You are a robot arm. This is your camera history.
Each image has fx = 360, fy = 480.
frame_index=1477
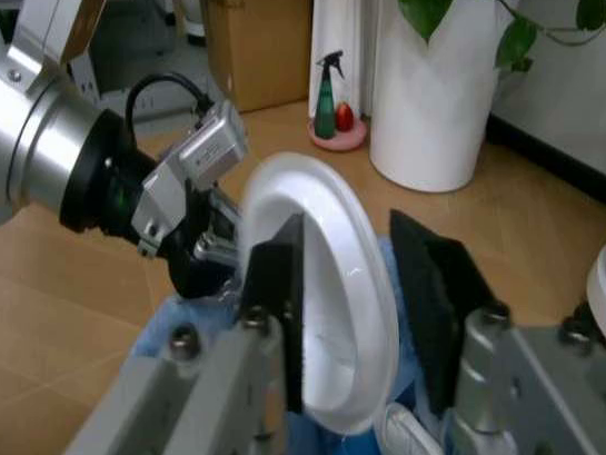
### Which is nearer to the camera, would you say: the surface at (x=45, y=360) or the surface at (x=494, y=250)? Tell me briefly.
I'd say the surface at (x=45, y=360).

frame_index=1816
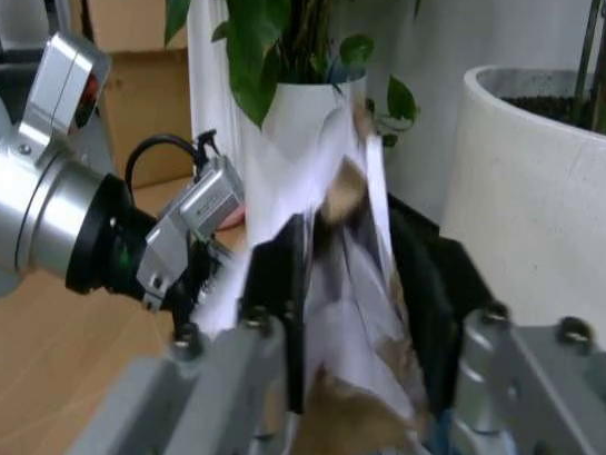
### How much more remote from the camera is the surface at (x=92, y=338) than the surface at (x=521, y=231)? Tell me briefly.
That's about 19.7 inches.

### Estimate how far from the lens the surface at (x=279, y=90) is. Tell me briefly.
Depth: 35.0 inches.

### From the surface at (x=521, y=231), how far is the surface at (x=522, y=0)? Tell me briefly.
26.8 inches

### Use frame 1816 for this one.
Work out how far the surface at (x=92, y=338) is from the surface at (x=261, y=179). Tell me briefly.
roughly 20.6 inches

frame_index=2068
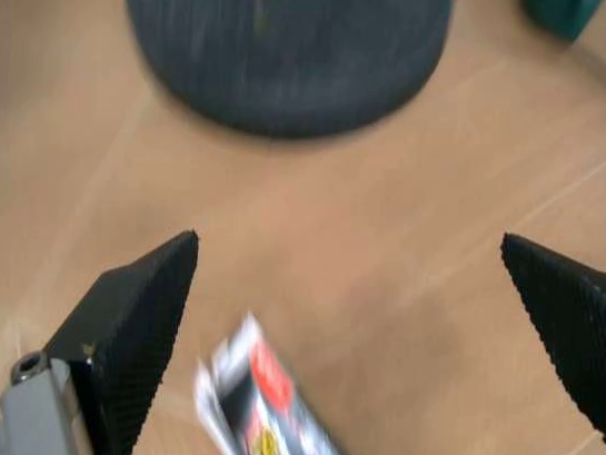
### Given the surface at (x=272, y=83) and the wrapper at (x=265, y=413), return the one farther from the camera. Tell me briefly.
Probably the surface at (x=272, y=83).

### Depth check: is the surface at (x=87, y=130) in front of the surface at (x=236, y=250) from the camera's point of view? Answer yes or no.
No.

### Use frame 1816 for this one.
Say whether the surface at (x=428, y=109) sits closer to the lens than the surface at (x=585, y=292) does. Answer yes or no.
No.

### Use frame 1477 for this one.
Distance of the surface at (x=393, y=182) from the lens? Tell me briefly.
Approximately 45.4 inches.

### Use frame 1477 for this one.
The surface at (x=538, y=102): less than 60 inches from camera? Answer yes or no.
Yes.

